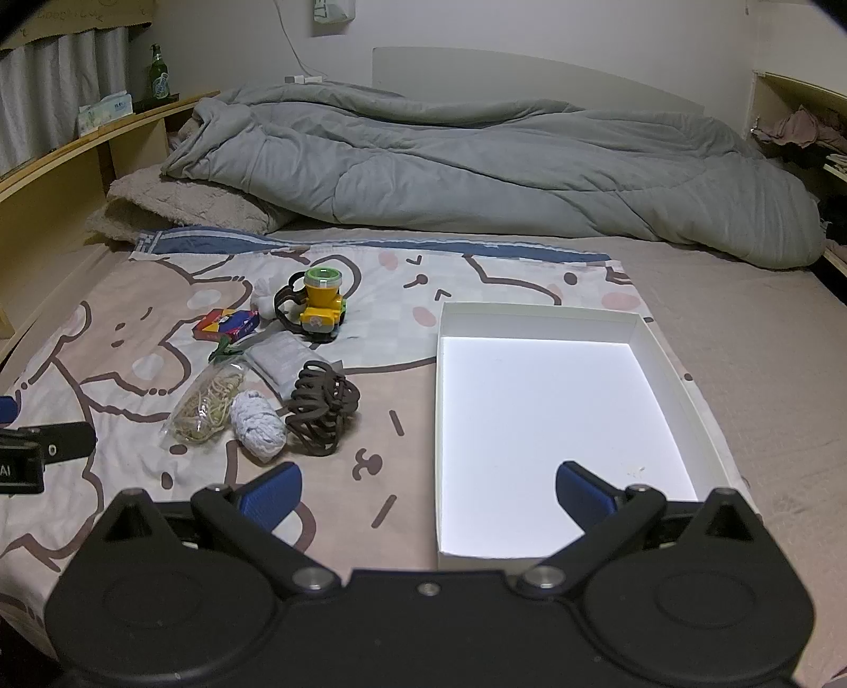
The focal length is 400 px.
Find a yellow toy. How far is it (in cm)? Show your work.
Location: (318, 321)
Edge pixels: (309, 268), (309, 338)
Apparent size = 338 - 268 = 70 px
Actual size ~ 9.3 cm
Depth = focal length * actual size / apparent size = 400 * 9.3 / 70 = 53.1 cm
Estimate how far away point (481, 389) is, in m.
0.441
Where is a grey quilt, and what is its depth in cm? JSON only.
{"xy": [324, 151], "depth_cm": 75.8}
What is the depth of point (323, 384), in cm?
37.2
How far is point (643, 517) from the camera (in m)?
0.073
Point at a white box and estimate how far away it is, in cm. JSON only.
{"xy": [536, 388], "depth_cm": 44.4}
